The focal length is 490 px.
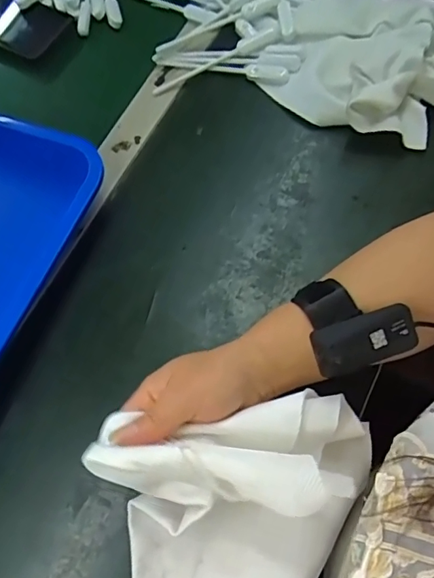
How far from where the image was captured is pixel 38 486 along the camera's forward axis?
39.4 cm

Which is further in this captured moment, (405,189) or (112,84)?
(112,84)

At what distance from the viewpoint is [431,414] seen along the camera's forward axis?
30.2cm

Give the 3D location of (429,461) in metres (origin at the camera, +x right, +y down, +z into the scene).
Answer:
(0.130, 0.106, 0.289)

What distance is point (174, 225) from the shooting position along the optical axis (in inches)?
18.46

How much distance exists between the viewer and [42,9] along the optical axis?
24.48 inches

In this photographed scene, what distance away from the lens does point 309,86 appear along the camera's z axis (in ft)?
1.684

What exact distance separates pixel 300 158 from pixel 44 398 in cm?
33.1

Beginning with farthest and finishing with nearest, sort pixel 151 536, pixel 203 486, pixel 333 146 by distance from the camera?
pixel 333 146
pixel 151 536
pixel 203 486

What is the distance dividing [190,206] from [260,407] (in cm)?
22.6

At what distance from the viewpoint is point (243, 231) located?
470 millimetres

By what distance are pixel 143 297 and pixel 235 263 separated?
0.089m

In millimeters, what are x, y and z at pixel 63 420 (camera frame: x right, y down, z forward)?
(-131, 112, 418)

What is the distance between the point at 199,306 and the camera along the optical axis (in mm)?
443

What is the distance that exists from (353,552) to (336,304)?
0.168m

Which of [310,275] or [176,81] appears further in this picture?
[176,81]

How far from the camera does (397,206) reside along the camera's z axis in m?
0.465

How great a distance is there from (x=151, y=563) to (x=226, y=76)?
47.4cm

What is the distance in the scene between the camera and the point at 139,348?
1.450 ft

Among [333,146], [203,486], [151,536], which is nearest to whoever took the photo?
[203,486]

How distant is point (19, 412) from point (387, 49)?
0.491m

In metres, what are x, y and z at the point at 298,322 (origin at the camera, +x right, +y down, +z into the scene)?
(0.059, 0.024, 0.352)

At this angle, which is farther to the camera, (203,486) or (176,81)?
(176,81)
